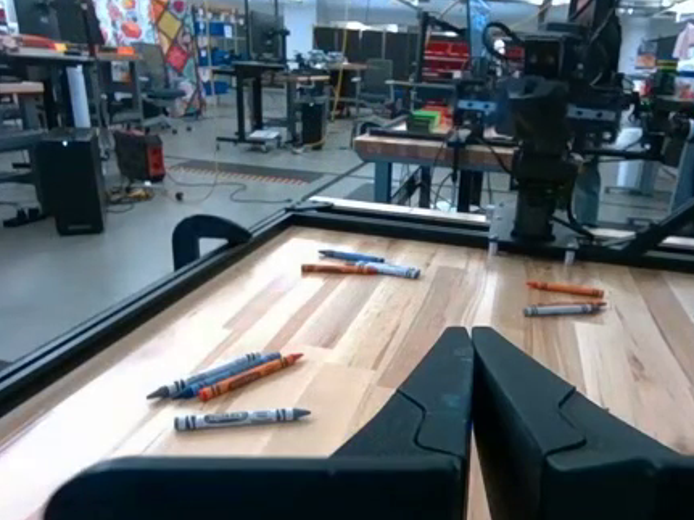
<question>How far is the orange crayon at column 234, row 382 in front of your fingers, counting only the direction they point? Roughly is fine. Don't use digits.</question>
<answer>Twenty-six centimetres.</answer>
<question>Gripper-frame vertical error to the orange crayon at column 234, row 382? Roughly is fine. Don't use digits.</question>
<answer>Seventeen centimetres down.</answer>
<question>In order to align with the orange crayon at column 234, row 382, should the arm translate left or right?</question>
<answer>Left.</answer>
